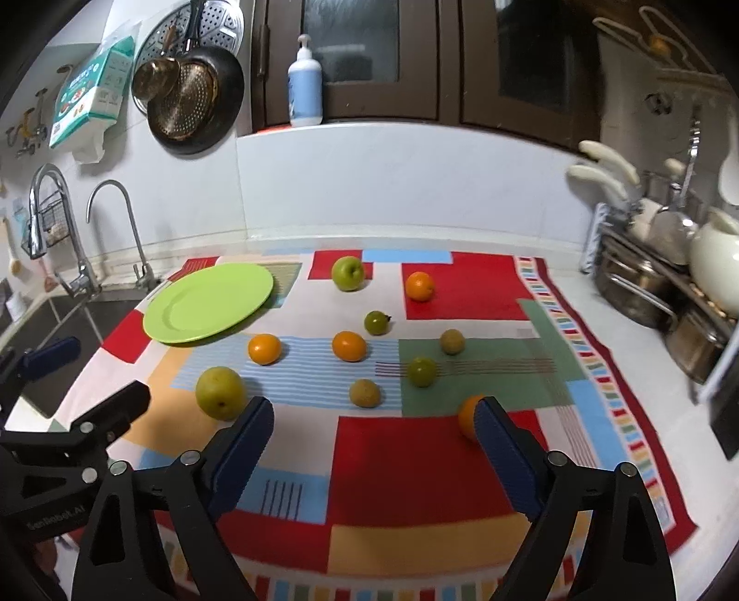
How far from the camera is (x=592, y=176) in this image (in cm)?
36.3

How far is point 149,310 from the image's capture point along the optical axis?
0.349 m

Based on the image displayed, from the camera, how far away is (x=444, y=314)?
37.1cm

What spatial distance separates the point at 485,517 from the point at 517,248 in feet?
1.590

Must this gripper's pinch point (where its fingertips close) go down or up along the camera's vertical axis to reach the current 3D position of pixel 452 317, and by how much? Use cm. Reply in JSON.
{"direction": "up", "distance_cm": 3.7}

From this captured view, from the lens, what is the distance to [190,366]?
282 millimetres

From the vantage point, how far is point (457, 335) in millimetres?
301

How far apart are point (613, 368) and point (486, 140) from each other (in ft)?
1.358

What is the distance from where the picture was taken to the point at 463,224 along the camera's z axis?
19.61 inches

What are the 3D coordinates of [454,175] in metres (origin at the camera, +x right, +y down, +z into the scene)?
(0.143, -0.251, 0.444)

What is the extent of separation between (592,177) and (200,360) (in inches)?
27.26

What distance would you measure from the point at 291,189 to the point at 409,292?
29.1 centimetres

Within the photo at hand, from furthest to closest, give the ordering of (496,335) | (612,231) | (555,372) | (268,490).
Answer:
(612,231) > (496,335) > (555,372) > (268,490)

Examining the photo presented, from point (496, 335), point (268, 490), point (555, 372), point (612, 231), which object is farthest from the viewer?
point (612, 231)

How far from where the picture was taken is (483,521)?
0.515 ft

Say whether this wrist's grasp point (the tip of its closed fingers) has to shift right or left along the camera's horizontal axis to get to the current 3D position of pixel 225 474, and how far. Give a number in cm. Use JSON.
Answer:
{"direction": "left", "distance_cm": 4.4}

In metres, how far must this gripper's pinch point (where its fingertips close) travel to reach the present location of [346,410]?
0.130

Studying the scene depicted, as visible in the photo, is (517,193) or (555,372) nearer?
(555,372)

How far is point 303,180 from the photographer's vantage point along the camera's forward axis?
0.455 metres

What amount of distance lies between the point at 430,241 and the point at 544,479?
1.577 ft

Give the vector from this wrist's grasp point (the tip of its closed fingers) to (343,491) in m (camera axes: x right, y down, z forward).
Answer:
(-0.023, 0.092, 0.054)

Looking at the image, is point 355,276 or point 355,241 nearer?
point 355,276

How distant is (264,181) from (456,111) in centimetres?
38.7

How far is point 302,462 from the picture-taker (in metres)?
0.203

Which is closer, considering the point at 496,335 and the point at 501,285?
the point at 496,335

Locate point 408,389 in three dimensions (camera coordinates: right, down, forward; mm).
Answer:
(33, 69, 269)

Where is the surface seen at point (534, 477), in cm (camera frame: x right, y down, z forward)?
(4.5, 4.4, 6.1)
